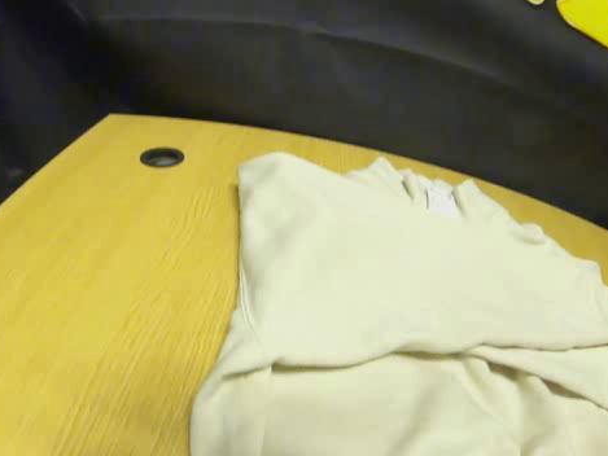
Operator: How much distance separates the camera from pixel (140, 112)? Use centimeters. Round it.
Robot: roughly 60 cm
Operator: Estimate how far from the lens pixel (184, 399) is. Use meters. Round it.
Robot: roughly 0.23 m
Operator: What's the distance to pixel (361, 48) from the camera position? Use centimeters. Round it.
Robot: roughly 52 cm
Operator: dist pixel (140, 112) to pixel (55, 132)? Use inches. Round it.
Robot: roughly 7 in
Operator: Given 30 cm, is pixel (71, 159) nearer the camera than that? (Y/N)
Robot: N
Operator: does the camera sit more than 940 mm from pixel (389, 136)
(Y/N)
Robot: N
